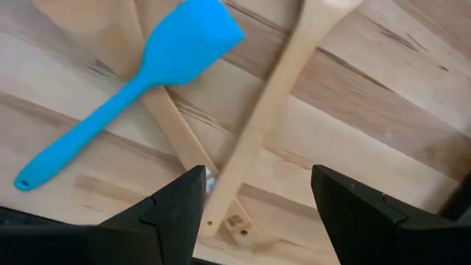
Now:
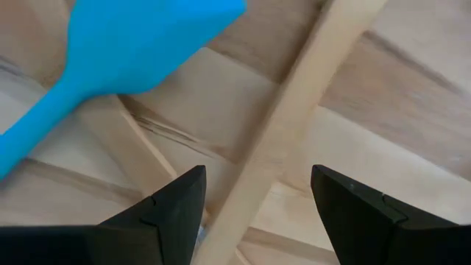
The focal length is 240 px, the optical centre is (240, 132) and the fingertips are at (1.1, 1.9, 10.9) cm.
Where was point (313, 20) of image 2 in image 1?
[284, 40]
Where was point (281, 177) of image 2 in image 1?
[267, 146]
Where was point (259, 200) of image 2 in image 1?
[251, 164]
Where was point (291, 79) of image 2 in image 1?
[271, 78]
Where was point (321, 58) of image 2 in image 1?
[290, 64]
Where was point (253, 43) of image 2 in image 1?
[248, 55]
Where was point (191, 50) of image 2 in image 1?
[212, 60]
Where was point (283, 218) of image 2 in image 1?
[270, 177]
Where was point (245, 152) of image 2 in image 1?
[241, 128]
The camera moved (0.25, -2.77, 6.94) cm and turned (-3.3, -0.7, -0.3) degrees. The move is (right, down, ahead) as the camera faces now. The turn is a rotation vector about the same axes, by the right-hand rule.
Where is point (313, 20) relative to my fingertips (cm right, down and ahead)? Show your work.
In image 1: (284, 40)
Lens distortion: small
With the camera's turn undone = (284, 40) rotated by (3.3, 0.7, 0.3) degrees = (289, 24)
Disparity in x = 289 - 313 = -24 px
Pixels from centre = 289 - 240 = 49 px
Depth = (focal length * move right - pixels from centre * move ahead) / disparity = (240 * 0.25 - 49 * 6.94) / (-24) = (60 - 340.06) / (-24) = -280.06 / (-24) = 11.7 cm
Right of the camera = (x - centre x) * depth / focal length = (313 - 240) * 11.7 / 240 = 3.6 cm
Down from the camera = (y - centre y) * depth / focal length = (20 - 132) * 11.7 / 240 = -5.5 cm
From the fingertips = (right, down, depth) - fingertips = (3.6, -5.5, 11.7) - (1.1, 1.9, 10.9) = (2.5, -7.4, 0.8) cm
Between the fingers? no
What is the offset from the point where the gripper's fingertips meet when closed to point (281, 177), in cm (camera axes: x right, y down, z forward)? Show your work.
In image 1: (267, 146)
Lens distortion: small
With the camera's turn undone = (267, 146) rotated by (3.3, 0.7, 0.3) degrees = (270, 132)
Disparity in y = 132 - 177 = -45 px
Pixels from centre = 132 - 132 = 0 px
Depth = (focal length * move down - pixels from centre * move ahead) / disparity = (240 * (-2.77) - 0 * 6.94) / (-45) = (-664.8 - 0) / (-45) = -664.8 / (-45) = 14.8 cm
Right of the camera = (x - centre x) * depth / focal length = (281 - 240) * 14.8 / 240 = 2.5 cm
Down from the camera = (y - centre y) * depth / focal length = (177 - 132) * 14.8 / 240 = 2.8 cm
From the fingertips = (right, down, depth) - fingertips = (2.5, 2.8, 14.8) - (1.1, 1.9, 10.9) = (1.4, 0.9, 3.9) cm
Between the fingers? no
